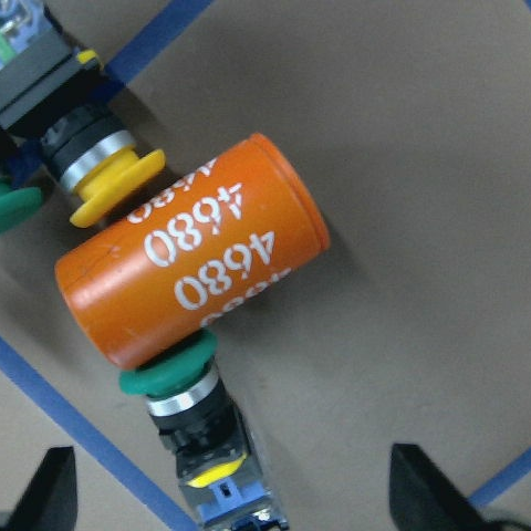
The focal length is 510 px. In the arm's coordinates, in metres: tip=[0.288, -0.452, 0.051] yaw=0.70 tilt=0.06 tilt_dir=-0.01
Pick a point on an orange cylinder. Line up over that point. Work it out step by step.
Orange cylinder: at (238, 224)
Going straight down, the gripper lands at: (227, 418)
Offset right in the image ≈ 0.001 m
Offset up in the image ≈ 0.071 m
Image right, in the arm's axes = (cos(yaw), sin(yaw)) = (cos(0.70), sin(0.70)) = (0.765, 0.644)
Image up, in the arm's axes = (-sin(yaw), cos(yaw)) = (-0.644, 0.765)
Move = offset right × image right + offset up × image up = 0.001 × (0.765, 0.644) + 0.071 × (-0.644, 0.765) = (-0.045, 0.055) m
Goal = tip + move = (0.288, -0.452) + (-0.045, 0.055) = (0.243, -0.397) m
Distance to move = √((-0.045)² + 0.055²) = 0.071 m
Lined up before the move (within 0.02 m)? 0.071 ≥ 0.02, so no
